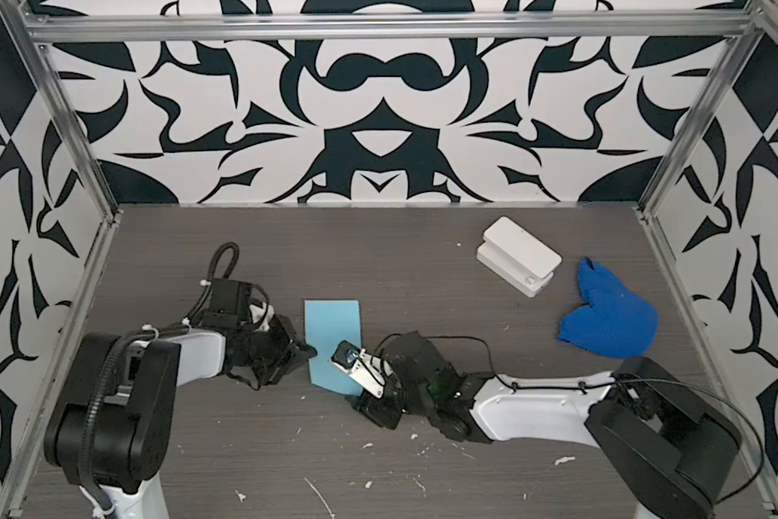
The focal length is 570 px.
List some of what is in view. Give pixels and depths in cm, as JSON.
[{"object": "white rectangular box", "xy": [520, 258], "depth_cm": 107.1}]
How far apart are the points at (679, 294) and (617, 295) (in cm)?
19.6
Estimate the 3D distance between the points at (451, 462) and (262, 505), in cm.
29.4
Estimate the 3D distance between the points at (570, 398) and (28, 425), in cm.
89.0
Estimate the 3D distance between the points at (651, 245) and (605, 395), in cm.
81.9
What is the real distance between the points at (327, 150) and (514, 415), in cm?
72.6
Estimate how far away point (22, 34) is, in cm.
94.7
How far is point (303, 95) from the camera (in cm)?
108.2
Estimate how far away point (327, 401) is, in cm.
95.6
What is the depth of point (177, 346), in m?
0.560
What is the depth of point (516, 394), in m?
0.624
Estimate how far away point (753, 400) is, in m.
0.963
